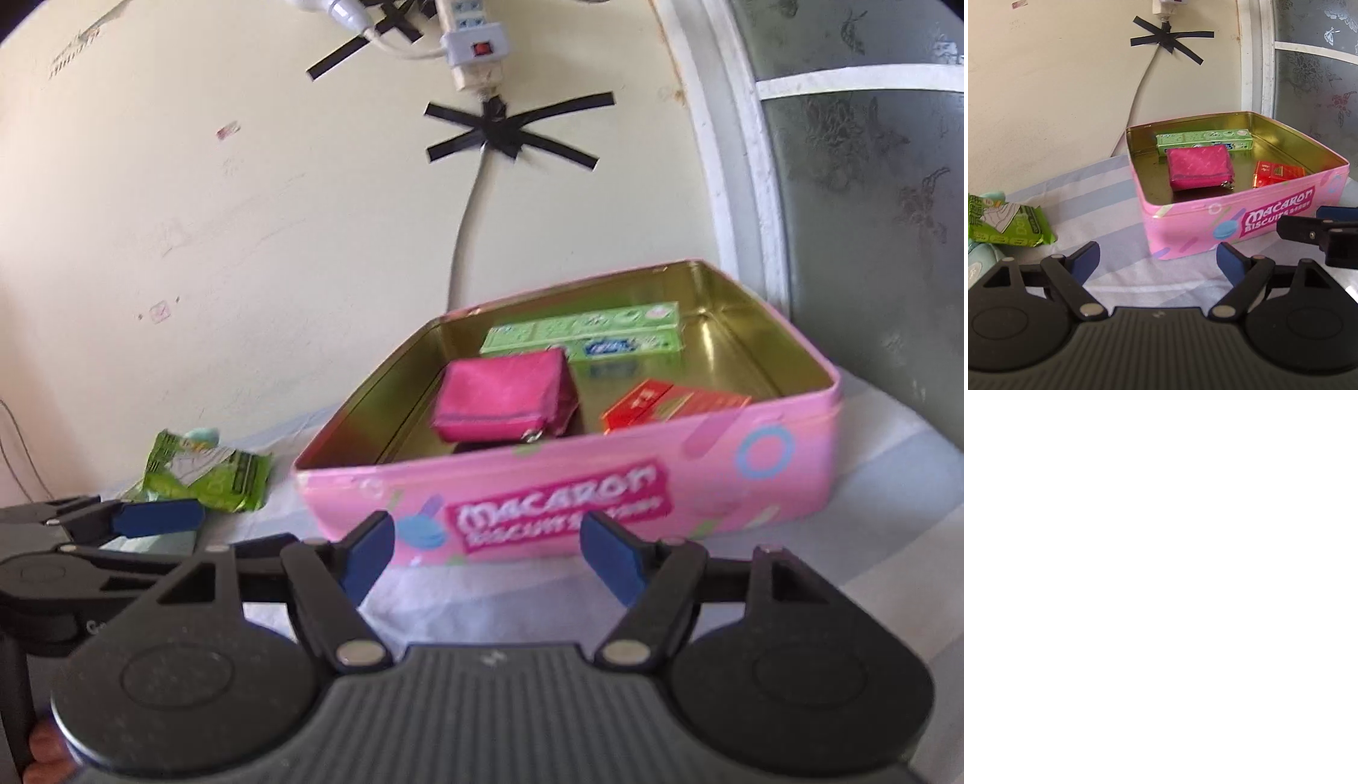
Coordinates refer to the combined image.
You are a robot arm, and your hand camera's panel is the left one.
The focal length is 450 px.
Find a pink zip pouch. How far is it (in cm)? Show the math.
Pixel: (505, 396)
Opposite edges: (431, 408), (576, 391)
Size in the image = sqrt((576 - 431)**2 + (408 - 391)**2) = 146 px
Physical size ~ 11.0 cm
Distance = focal length * physical size / size in the image = 450 * 11.0 / 146 = 33.9 cm
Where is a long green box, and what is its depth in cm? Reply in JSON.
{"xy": [589, 337], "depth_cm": 39.8}
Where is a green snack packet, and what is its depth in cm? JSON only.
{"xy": [203, 476], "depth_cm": 35.0}
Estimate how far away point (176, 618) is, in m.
0.054
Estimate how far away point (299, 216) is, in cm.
45.1
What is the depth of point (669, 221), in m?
0.495
